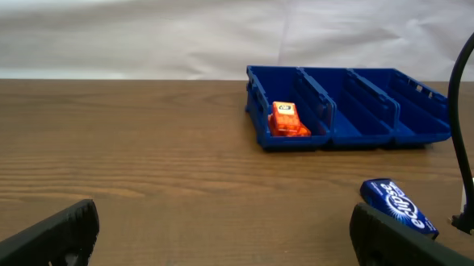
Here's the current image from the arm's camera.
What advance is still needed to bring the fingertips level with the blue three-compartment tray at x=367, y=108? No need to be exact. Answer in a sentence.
The forward distance from the fingertips along the gripper's pointing direction to the blue three-compartment tray at x=367, y=108 is 35 centimeters.
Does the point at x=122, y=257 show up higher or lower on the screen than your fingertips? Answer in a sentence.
In the image, the point at x=122, y=257 appears lower than the fingertips.
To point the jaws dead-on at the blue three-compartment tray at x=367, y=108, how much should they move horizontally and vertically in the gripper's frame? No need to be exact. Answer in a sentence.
To line the gripper up with the blue three-compartment tray at x=367, y=108 in its own frame, it should move 23 centimeters right and 10 centimeters down.
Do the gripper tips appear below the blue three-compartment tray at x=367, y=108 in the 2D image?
Yes.
